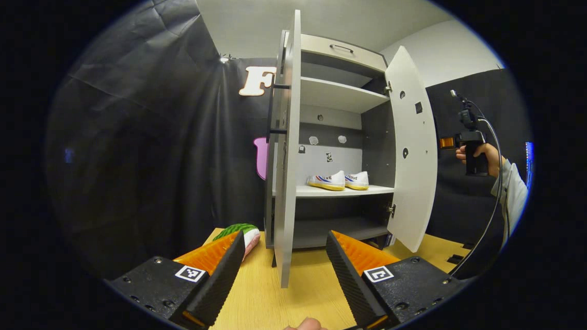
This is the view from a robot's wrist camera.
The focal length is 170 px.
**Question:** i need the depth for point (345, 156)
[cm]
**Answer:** Roughly 80.0 cm from the viewpoint.

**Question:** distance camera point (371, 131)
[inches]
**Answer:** That's 28.8 in.

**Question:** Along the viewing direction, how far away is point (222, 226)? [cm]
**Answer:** 91.9 cm, roughly.

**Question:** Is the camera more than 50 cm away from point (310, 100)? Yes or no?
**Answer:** Yes.

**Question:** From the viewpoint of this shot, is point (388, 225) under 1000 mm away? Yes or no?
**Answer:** Yes.

